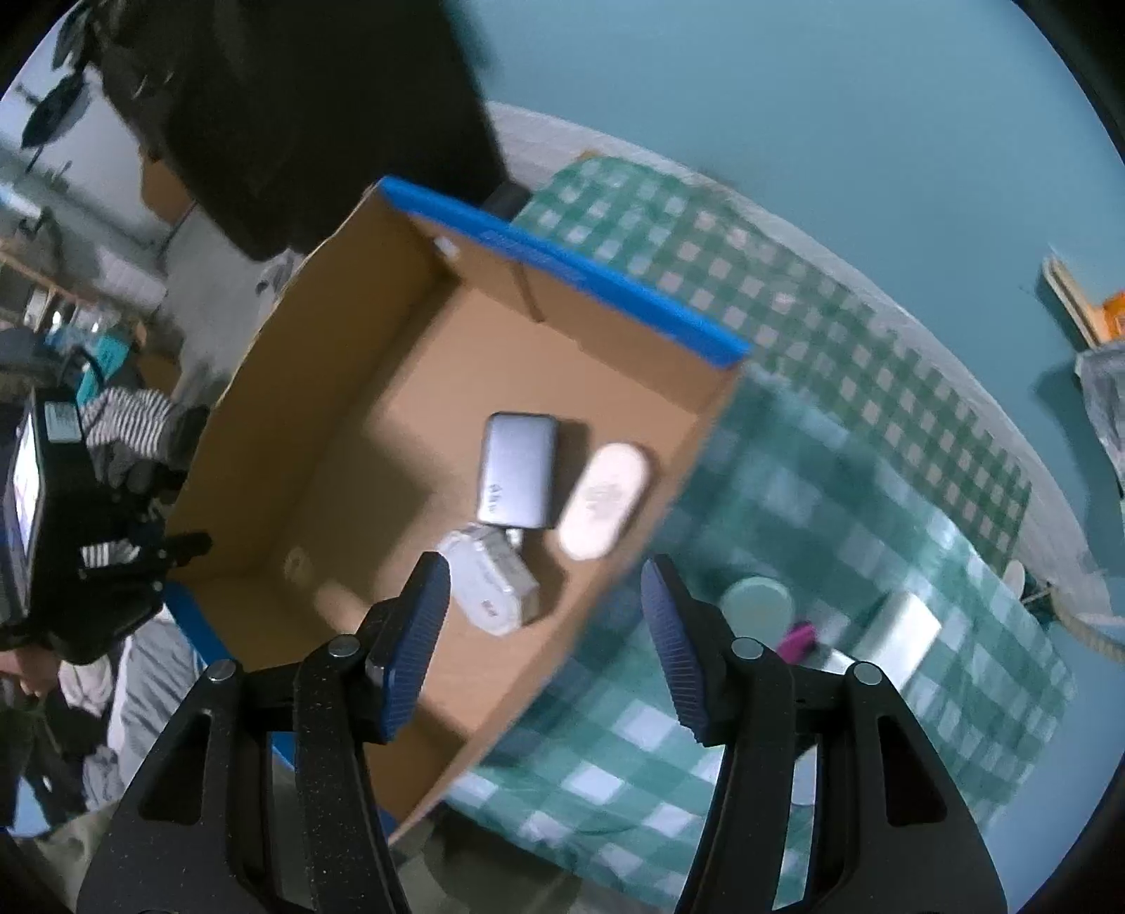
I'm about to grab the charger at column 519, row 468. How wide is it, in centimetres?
Best guess: 4.2 cm.
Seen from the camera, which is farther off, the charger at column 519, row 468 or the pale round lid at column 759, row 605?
It's the charger.
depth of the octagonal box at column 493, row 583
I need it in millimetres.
Around 230 mm.
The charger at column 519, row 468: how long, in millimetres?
My estimate is 65 mm.
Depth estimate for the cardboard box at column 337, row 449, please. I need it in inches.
Close to 11.8 in.
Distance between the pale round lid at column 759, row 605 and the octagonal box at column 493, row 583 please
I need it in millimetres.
I'd say 141 mm.
